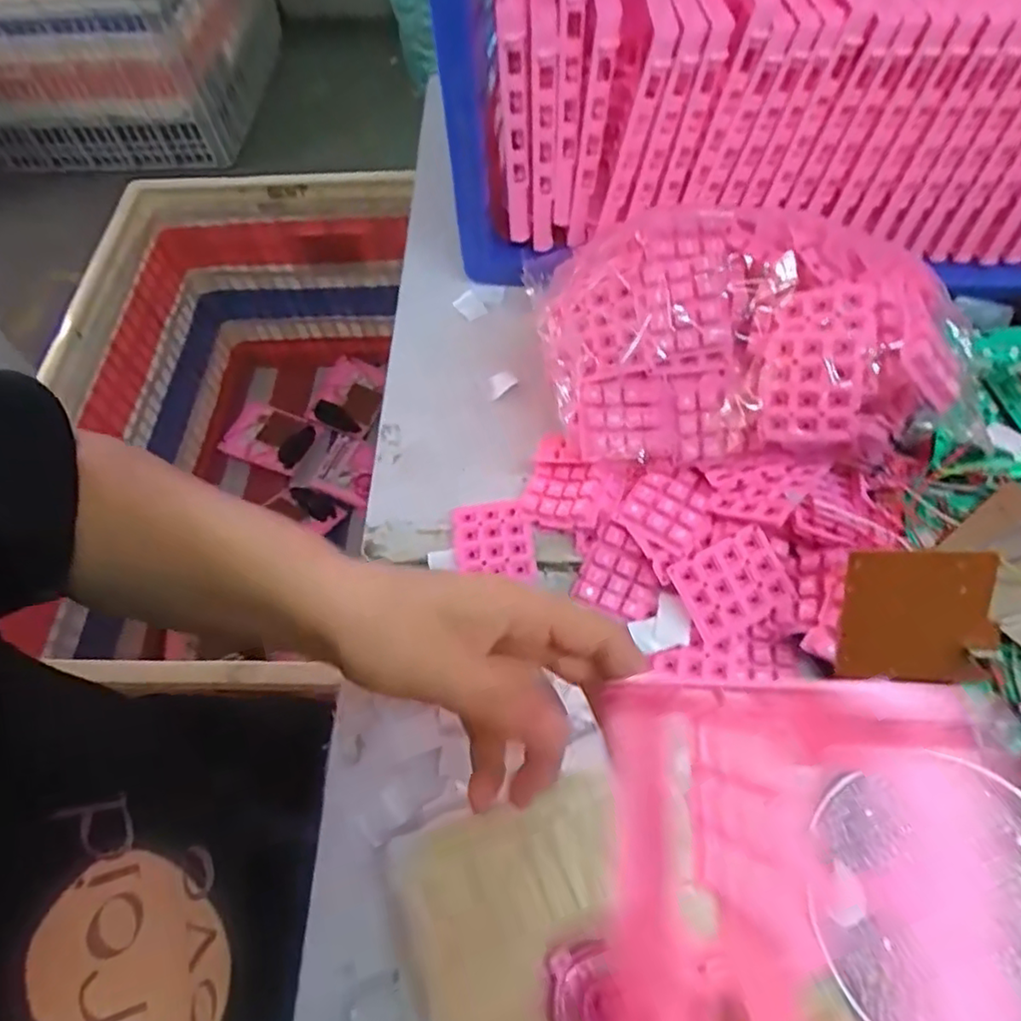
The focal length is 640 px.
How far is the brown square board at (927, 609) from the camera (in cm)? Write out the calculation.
Edges: (838, 629), (997, 630)
Actual size: about 8.1 cm
Size in pixels = sqrt((997 - 838)^2 + (630 - 629)^2) = 159 px
Distance = focal length * actual size / size in pixels = 640 * 8.1 / 159 = 32.6 cm
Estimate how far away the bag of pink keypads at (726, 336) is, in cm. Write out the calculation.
Edges: (539, 333), (959, 319)
Actual size: about 26.4 cm
Size in pixels = sqrt((959 - 539)^2 + (333 - 319)^2) = 420 px
Distance = focal length * actual size / size in pixels = 640 * 26.4 / 420 = 40.2 cm
